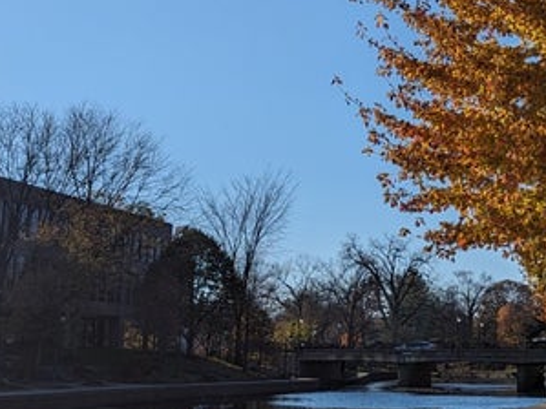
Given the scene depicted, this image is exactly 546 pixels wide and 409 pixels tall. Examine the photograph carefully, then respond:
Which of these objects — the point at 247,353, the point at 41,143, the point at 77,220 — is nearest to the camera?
the point at 77,220

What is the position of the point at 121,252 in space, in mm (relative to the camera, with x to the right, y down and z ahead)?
(-8743, 2800, 59256)

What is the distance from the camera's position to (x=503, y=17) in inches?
503

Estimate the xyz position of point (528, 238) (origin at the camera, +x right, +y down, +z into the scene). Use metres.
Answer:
(3.70, 0.49, 14.61)

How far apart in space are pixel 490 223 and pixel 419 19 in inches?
117

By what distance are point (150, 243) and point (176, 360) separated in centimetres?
726

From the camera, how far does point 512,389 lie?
76436 mm

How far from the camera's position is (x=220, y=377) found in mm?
61510

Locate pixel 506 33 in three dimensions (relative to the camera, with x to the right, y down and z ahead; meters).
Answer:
(3.15, -2.30, 13.67)

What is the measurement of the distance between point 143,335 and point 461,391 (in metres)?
21.8

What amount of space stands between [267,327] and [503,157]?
2592 inches

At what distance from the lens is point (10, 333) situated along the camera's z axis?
4700 cm

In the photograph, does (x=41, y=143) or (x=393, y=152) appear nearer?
(x=393, y=152)

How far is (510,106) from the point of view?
1267 centimetres

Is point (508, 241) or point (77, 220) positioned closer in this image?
point (508, 241)

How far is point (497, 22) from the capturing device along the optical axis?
1315 centimetres

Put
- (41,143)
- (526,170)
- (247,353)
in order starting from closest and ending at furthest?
(526,170) < (41,143) < (247,353)

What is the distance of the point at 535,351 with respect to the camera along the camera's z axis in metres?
75.2

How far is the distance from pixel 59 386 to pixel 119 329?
112ft

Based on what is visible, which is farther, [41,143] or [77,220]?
[41,143]

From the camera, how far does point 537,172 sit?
491 inches

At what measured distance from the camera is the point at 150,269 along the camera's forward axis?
6333 cm

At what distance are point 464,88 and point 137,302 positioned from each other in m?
50.0
